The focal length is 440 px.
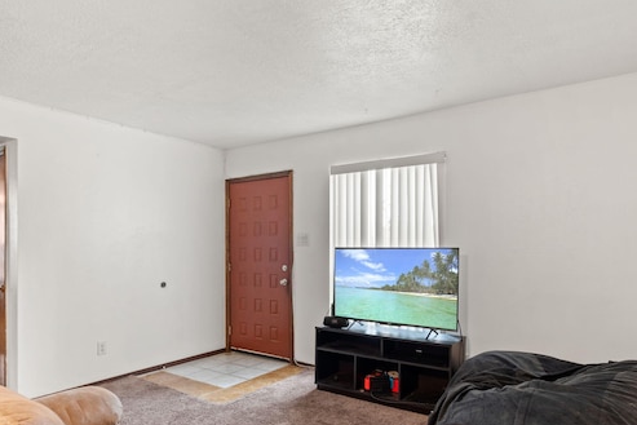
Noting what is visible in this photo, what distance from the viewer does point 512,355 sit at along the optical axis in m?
2.85

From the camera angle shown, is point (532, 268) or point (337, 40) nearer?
point (337, 40)

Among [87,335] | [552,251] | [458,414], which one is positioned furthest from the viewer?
[87,335]

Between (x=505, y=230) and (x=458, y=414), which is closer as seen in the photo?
(x=458, y=414)

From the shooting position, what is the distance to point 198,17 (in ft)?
7.43

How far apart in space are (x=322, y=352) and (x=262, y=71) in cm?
239

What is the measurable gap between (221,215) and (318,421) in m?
2.91

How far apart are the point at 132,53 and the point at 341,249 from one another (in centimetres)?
229

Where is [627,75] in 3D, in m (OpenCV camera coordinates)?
(2.10, -0.93, 3.03)

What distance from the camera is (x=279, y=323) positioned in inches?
189

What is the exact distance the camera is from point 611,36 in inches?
98.6

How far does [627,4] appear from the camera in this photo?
2.17 metres

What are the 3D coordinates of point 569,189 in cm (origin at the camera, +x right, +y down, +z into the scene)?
(182, -17, 321)

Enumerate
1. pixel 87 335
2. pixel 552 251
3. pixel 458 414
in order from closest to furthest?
pixel 458 414
pixel 552 251
pixel 87 335

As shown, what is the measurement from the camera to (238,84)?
10.5 ft

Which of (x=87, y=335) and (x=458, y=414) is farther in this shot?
(x=87, y=335)

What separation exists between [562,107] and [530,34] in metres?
1.03

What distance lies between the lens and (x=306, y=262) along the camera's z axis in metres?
4.62

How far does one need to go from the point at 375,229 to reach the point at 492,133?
132cm

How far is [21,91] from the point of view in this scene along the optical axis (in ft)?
10.9

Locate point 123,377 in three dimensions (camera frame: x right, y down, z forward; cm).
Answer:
(-186, 158, 411)

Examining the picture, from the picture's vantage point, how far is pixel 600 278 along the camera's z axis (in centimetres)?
305

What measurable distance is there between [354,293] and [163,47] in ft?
7.99
